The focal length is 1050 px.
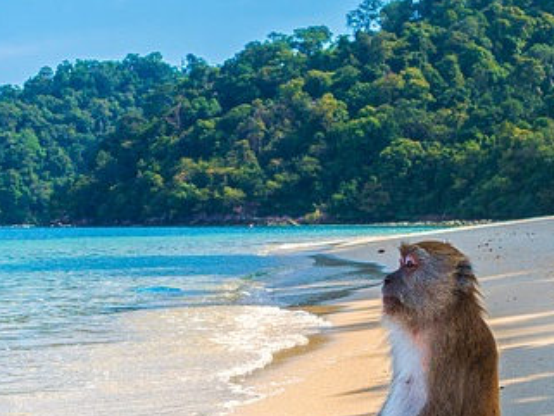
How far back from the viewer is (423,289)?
12.3 feet

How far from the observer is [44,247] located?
182ft

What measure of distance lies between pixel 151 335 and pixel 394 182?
67.8 metres

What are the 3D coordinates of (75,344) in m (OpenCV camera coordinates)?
(-2.37, 1.60, 12.15)

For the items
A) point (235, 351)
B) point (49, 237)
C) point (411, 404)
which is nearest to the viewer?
point (411, 404)

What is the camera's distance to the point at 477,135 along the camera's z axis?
259ft

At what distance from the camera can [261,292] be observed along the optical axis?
2039 cm

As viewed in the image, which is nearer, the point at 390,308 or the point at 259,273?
the point at 390,308

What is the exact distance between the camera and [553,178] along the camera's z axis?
6592cm

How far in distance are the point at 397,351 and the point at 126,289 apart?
1881 cm

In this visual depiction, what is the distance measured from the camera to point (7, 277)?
28.9m

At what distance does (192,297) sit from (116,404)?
1144 cm

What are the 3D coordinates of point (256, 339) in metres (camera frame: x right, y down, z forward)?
(-0.24, 1.51, 12.05)

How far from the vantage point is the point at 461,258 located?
3808mm

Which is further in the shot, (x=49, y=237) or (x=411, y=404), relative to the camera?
(x=49, y=237)

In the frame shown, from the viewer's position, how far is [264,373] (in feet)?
30.2

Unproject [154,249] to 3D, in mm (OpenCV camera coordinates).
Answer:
(-5585, 1893, 47730)

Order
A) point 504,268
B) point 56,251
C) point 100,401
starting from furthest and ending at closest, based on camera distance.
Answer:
point 56,251 > point 504,268 > point 100,401

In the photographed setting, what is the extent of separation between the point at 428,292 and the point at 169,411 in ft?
13.6

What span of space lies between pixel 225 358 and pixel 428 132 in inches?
2868

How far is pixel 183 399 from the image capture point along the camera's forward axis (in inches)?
316

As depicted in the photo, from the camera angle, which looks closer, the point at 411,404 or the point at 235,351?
the point at 411,404

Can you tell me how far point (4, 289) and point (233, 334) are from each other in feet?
39.8
